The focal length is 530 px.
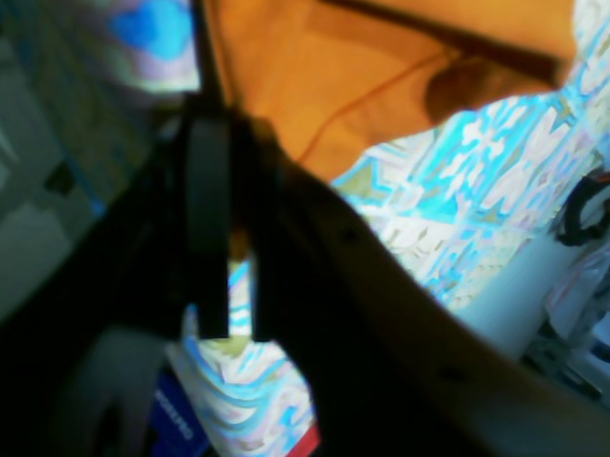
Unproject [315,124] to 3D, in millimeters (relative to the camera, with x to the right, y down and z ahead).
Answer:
(2, -26, 133)

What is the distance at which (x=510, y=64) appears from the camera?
0.154m

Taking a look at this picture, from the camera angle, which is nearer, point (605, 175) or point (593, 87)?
point (593, 87)

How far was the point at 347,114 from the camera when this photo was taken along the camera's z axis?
138 mm

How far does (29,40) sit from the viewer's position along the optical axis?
0.140 meters

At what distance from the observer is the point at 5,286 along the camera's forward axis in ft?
3.153

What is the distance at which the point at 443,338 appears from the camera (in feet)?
0.222

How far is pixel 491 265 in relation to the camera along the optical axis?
0.395 meters

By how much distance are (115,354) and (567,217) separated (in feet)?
1.555

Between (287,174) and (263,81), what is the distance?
2.9 centimetres

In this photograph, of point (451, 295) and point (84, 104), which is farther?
point (451, 295)

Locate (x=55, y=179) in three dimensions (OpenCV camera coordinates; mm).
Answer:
(-449, -86, 901)

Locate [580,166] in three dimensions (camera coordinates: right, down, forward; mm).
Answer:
(196, -47, 417)

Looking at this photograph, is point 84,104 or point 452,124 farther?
point 452,124

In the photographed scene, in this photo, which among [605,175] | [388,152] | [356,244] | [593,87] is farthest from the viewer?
[605,175]

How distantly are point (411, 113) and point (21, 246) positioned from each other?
961mm

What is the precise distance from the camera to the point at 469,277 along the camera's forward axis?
37.7 cm

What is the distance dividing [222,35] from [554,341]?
3.018 ft

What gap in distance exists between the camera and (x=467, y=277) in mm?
372

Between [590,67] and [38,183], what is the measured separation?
85.2 cm

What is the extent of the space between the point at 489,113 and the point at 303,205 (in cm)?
16.5

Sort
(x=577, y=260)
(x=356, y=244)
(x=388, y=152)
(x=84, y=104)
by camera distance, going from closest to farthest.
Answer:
1. (x=356, y=244)
2. (x=84, y=104)
3. (x=388, y=152)
4. (x=577, y=260)

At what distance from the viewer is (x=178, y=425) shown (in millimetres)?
320
